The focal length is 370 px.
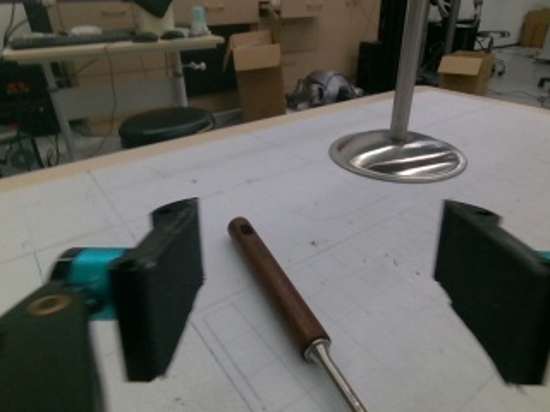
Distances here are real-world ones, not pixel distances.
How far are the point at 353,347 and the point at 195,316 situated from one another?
0.09 m

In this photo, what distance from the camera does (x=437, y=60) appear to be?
3.47m

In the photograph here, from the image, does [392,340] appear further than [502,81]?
No

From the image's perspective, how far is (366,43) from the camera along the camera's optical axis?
292.3cm

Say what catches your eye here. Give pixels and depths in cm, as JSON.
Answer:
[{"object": "wooden ladle handle", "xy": [277, 287], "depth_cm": 21.1}]

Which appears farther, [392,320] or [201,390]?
[392,320]

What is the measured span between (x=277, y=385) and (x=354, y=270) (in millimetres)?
97

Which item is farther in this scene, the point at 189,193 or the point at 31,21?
the point at 31,21

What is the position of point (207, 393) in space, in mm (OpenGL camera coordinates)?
(-31, -87, -171)

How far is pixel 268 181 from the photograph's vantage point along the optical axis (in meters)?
0.36

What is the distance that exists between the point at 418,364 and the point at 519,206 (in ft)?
0.67

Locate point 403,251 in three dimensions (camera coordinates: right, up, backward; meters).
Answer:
(0.091, -0.032, -0.262)

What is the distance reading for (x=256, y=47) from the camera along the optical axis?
6.779 ft

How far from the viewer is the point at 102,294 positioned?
7.4cm

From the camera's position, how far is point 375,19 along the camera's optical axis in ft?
9.77

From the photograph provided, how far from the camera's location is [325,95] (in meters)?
2.51

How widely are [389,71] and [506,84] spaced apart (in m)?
1.43

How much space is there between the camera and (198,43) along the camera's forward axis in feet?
4.84
